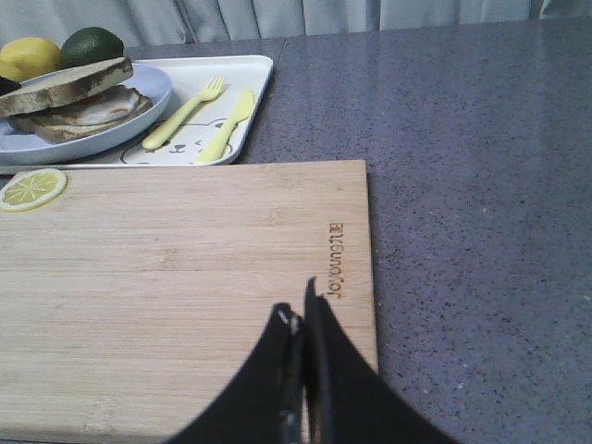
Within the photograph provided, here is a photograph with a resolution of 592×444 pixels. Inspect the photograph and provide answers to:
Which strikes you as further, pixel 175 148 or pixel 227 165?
pixel 175 148

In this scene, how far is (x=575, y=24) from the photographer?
0.63m

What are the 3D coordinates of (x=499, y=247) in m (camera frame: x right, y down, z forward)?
(0.146, 0.025, 0.323)

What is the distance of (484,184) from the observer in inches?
14.92

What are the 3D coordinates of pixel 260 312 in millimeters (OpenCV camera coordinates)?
(-20, 62, 280)

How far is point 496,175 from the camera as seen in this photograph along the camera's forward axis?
0.39 meters

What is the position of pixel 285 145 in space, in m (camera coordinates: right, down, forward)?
(-0.008, -0.066, 0.459)

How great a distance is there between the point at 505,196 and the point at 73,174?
0.38 meters

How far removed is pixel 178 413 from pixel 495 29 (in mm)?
640

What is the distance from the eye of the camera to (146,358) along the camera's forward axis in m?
0.26

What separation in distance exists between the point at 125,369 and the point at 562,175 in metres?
0.36

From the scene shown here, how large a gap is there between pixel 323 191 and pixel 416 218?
0.08 m

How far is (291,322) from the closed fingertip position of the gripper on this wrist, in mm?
19

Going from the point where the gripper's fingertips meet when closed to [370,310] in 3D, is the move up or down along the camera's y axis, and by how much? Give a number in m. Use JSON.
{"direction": "down", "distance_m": 0.027}

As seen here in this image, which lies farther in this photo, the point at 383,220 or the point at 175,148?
the point at 175,148

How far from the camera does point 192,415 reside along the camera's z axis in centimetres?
23.5

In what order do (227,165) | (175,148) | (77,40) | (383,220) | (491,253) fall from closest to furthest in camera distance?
(491,253), (383,220), (227,165), (175,148), (77,40)

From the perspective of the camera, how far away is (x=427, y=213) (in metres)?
0.36

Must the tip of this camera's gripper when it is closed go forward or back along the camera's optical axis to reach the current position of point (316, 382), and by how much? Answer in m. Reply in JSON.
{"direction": "back", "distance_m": 0.036}

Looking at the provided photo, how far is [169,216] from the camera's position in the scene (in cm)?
36.1

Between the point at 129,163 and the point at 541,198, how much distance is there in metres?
0.37

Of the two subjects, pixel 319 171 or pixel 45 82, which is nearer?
pixel 319 171

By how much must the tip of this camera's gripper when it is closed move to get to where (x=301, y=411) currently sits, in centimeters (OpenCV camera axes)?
(-0.1, 0.9, -2.3)

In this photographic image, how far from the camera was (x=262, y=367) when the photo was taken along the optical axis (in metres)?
0.08

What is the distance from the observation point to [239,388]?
0.250 ft

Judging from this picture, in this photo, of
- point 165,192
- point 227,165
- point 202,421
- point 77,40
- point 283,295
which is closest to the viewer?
point 202,421

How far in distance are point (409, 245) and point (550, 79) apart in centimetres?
31.8
